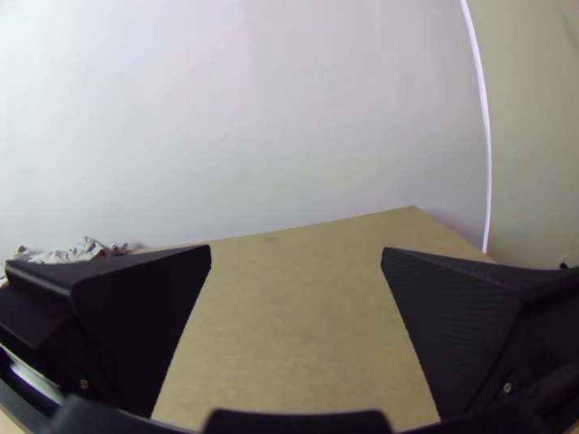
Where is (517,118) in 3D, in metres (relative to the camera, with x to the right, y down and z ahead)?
(0.663, -0.262, 0.558)

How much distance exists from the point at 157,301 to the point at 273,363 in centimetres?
20.6

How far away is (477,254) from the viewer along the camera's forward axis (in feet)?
1.013

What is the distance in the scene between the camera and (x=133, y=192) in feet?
1.902

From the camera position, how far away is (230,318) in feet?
1.043

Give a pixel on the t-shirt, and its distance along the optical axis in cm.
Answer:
[66, 254], 58.6 cm

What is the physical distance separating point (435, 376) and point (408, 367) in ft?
0.545

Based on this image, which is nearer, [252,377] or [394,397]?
[394,397]

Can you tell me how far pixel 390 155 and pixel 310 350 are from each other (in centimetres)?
47.2

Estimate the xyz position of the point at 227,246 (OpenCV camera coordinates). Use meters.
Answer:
(-0.121, 0.059, 0.535)

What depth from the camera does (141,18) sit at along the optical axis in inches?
17.69

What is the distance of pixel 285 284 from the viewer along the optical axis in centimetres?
37.5

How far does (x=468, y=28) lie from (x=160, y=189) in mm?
881

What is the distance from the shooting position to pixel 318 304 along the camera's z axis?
319mm

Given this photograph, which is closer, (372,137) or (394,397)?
(394,397)

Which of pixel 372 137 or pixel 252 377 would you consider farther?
pixel 372 137

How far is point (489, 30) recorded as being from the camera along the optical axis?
47.7 cm

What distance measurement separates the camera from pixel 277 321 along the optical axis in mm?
301
